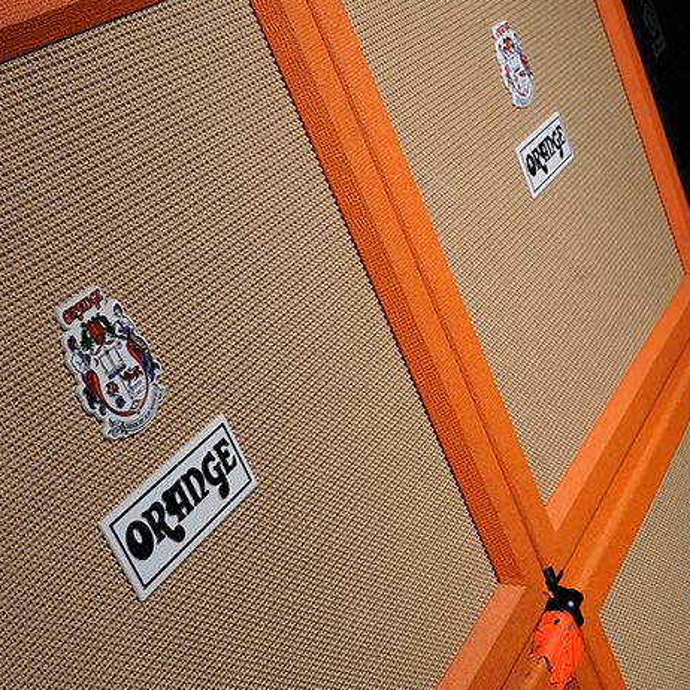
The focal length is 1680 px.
What's the depth of the crest coat of arms sticker @ column 109, row 363 in this frame? -> 1.43 meters
Judging by depth only, is the white rectangular sticker @ column 178, row 507 nearer to the viewer than the spot at pixel column 481, row 536? -> Yes
i need the depth for the spot at pixel column 53, row 623 -> 1.36 meters
